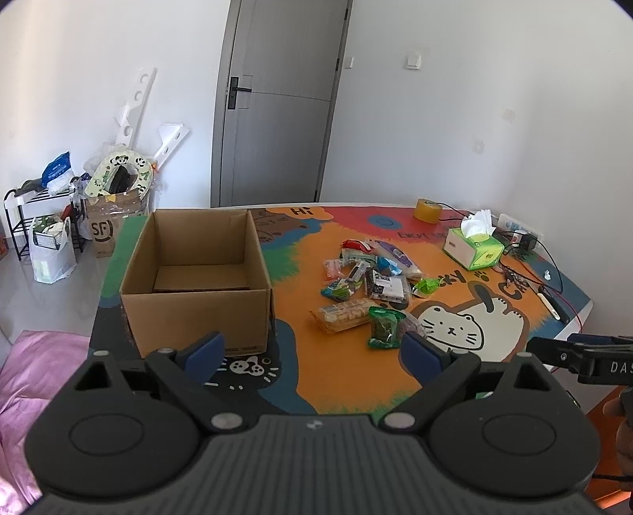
The spot at [148, 372] — depth? Reply in plain English.
Answer:
The z-distance from the camera to the spot at [148, 372] is 8.2 cm.
Along the viewing direction, how far away is the spot at [163, 474]? Reply in plain English.
Answer:
The spot at [163, 474] sits 3.9 cm from the camera.
how far away is the spot at [466, 37] from the camera in this shot
Reply in plain English.
Answer:
The distance from the camera to the spot at [466, 37] comes out to 86.6 cm.
Looking at this photo, what's the depth of the spot at [131, 160]? Reply in plain English.
Answer:
The scene depth at the spot at [131, 160] is 134.7 cm.
If you measured straight from the spot at [148, 372] to the spot at [281, 293] with a ruler, what would you get? Reply in plain English.
Answer:
A straight line from the spot at [148, 372] to the spot at [281, 293] would be 35.9 cm long.
